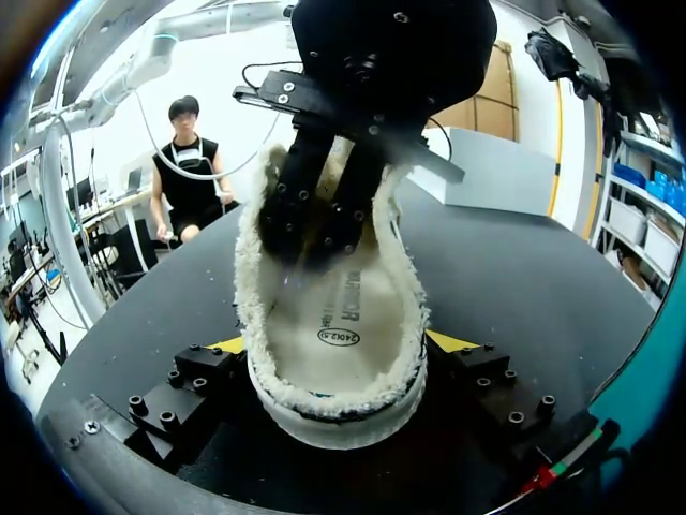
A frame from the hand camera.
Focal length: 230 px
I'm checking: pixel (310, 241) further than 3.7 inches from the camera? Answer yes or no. yes
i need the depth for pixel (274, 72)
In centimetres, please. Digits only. 8.1
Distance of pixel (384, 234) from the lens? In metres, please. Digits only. 0.094
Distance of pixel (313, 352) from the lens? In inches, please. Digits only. 3.3
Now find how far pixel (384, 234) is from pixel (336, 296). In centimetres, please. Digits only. 4.0
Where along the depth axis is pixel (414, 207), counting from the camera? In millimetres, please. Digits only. 354
